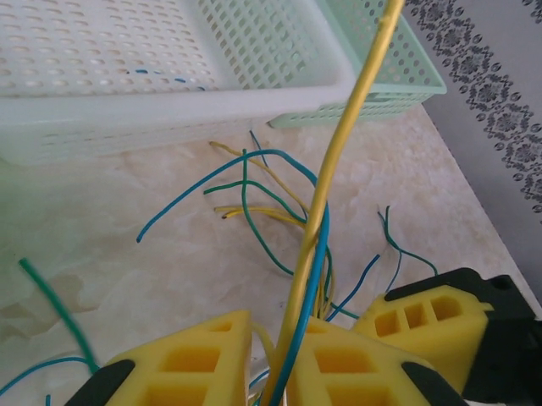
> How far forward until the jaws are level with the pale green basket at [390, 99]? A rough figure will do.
approximately 0.32 m
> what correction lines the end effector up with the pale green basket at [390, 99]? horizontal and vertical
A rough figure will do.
right: 0.14 m, up: 0.02 m
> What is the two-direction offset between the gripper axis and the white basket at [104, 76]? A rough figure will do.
left: 0.13 m, up: 0.05 m
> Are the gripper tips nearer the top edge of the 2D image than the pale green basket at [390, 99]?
no
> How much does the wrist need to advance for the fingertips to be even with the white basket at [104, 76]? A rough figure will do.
approximately 0.20 m
